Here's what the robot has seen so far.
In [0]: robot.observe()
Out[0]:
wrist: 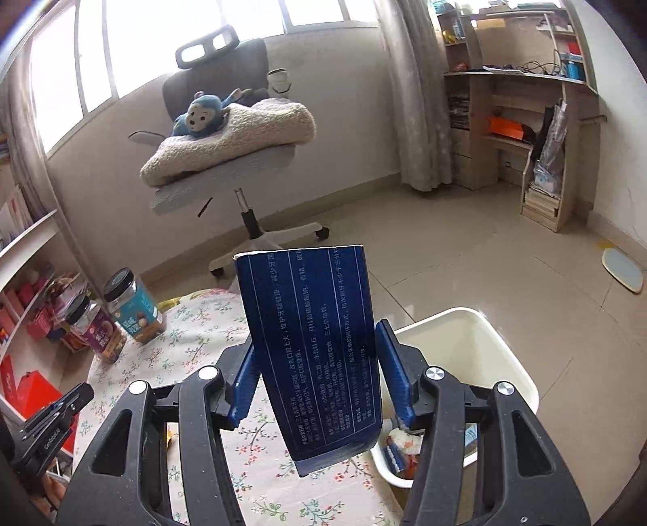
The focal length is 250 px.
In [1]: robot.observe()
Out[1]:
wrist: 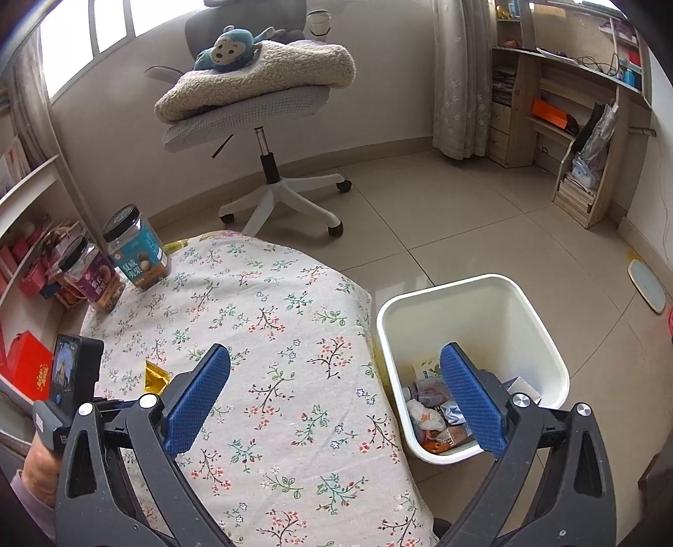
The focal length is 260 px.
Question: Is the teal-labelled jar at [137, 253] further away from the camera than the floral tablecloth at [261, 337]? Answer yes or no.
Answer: Yes

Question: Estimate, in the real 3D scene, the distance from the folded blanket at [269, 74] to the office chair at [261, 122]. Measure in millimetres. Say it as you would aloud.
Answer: One hundred thirty-one millimetres

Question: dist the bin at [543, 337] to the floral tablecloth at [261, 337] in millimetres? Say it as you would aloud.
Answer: Three hundred eighty-two millimetres

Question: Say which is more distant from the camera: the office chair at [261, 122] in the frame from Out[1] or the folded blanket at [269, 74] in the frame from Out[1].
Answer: The office chair

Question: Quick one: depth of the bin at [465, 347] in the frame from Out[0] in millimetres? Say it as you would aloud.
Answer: Three hundred fifty-nine millimetres

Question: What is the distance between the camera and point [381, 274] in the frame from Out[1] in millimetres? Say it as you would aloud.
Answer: Seven hundred thirty-eight millimetres

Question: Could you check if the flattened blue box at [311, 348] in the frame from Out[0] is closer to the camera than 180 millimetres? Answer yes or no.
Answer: Yes

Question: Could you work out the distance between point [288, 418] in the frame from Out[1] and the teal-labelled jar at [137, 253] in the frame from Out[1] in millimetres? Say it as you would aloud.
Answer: Four hundred five millimetres

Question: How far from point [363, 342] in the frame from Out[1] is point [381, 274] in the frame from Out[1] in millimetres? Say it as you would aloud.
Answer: Four hundred forty-three millimetres

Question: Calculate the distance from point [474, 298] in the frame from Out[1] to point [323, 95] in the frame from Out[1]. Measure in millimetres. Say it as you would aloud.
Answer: Five hundred seventy-six millimetres

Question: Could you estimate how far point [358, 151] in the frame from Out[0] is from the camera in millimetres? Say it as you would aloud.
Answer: One thousand three hundred thirty millimetres

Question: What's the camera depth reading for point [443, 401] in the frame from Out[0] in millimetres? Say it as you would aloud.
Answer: Sixty-four millimetres

